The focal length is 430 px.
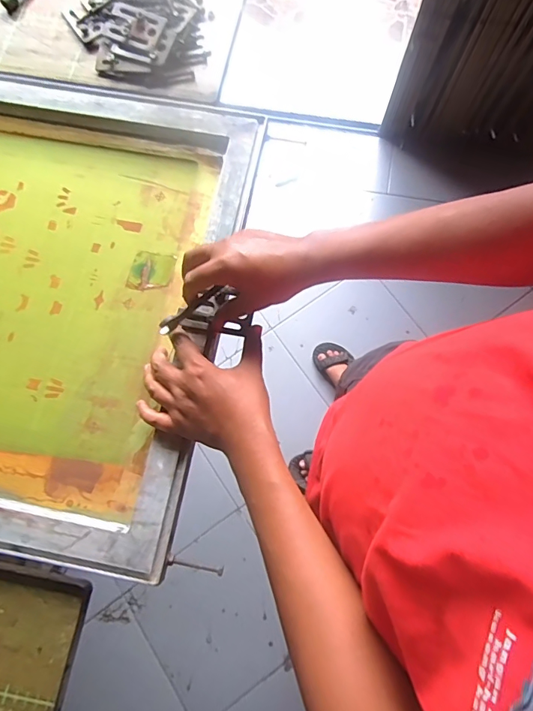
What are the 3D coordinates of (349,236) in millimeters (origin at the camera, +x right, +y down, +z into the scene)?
(76, -109, 388)

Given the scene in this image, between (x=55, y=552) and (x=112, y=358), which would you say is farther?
(x=112, y=358)

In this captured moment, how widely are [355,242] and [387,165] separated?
1.432 metres

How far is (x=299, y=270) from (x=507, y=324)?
0.182m

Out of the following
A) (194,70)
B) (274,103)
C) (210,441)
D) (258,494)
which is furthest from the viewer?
(274,103)

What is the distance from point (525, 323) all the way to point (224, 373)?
261 millimetres

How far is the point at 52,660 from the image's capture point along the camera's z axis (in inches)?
17.01

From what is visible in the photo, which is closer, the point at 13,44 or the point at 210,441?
the point at 210,441

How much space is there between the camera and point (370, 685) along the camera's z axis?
0.284 meters

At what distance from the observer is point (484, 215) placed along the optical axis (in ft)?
1.092

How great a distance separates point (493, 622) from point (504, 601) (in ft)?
0.044

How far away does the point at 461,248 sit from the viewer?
35.4cm

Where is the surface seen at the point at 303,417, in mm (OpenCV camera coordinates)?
(121, 198, 1417)

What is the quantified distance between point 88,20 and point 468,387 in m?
0.672

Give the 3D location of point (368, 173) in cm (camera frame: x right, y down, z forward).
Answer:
(38.6, -68.7, 159.0)

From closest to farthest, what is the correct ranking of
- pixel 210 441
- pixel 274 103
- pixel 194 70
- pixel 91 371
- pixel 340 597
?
pixel 340 597, pixel 210 441, pixel 91 371, pixel 194 70, pixel 274 103

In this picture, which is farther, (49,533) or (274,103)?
(274,103)

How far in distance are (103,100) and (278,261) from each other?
13.25 inches

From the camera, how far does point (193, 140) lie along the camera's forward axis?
0.539 m

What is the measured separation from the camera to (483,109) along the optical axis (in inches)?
56.17

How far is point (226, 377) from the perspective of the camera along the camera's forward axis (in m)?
0.425

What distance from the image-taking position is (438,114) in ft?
4.849

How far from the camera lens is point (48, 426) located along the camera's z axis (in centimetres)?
47.7
